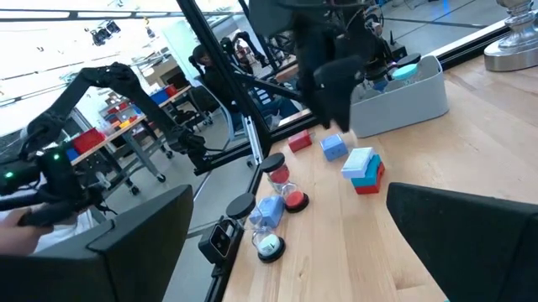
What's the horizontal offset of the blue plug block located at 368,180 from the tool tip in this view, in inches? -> right 5.6 in
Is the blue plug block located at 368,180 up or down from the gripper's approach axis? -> down
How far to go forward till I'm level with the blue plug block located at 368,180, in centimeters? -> around 27.4 cm
